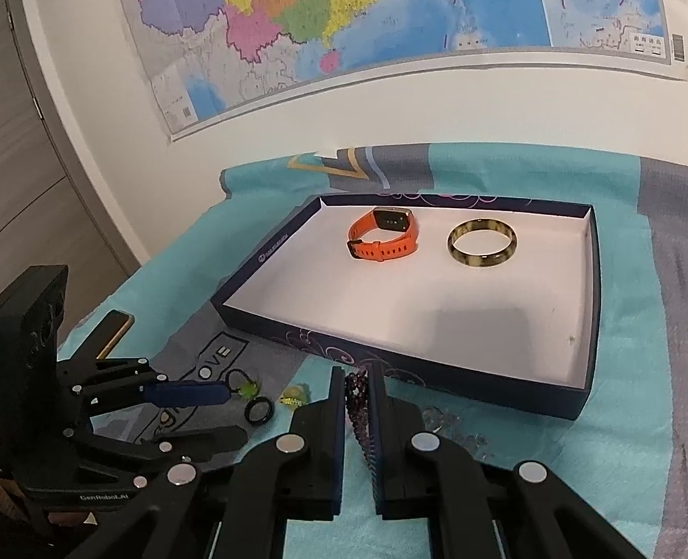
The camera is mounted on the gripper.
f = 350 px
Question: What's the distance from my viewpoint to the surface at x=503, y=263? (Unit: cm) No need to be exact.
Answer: The surface at x=503, y=263 sits about 26 cm away.

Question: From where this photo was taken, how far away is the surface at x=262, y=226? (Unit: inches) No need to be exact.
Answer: It's about 18 in away.

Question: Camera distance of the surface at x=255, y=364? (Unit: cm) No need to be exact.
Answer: Looks like 26 cm.

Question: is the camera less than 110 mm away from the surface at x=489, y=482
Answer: yes

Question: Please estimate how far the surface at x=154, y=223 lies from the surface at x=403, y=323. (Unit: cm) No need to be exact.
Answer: Somewhere around 115 cm.

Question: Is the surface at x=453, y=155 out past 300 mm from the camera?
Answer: yes

